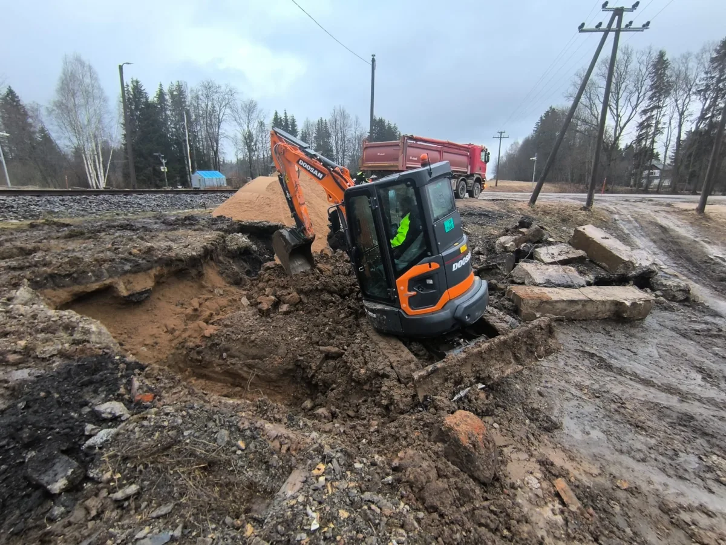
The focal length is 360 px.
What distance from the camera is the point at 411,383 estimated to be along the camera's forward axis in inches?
137

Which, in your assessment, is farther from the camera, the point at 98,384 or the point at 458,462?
the point at 98,384

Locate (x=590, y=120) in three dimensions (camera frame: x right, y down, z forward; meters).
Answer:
(25.22, -16.82, 40.47)

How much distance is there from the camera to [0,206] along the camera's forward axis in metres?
9.07

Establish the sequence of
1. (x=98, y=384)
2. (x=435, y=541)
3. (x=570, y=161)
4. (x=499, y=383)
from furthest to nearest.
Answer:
(x=570, y=161) → (x=499, y=383) → (x=98, y=384) → (x=435, y=541)

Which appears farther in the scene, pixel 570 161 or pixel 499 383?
pixel 570 161

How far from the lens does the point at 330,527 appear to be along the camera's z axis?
82.2 inches

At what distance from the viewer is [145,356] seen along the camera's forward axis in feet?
14.4

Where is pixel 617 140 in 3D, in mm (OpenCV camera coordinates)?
(26803, -13928, 38406)

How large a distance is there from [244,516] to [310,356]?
216cm

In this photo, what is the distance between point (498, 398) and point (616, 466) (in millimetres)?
1051

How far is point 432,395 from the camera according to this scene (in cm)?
334

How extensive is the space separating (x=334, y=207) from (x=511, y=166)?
84.3m

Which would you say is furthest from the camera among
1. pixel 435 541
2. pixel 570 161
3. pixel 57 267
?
pixel 570 161

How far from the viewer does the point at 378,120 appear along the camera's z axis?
220ft

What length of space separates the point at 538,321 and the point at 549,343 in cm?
26

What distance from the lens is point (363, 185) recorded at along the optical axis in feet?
11.8

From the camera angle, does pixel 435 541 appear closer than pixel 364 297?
Yes

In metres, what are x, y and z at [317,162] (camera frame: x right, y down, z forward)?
(-0.63, -1.52, 5.05)

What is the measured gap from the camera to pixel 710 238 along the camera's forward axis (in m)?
9.77

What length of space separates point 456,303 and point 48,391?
3.66m

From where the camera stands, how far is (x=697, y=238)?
9.86 m

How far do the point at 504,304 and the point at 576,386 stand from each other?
6.62 ft
